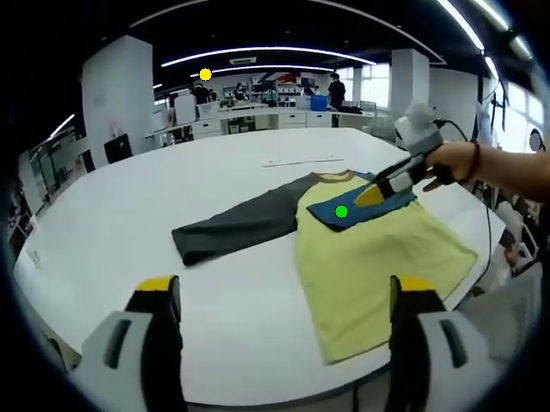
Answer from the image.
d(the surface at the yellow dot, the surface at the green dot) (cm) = 729
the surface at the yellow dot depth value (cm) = 501
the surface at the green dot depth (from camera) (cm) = 36
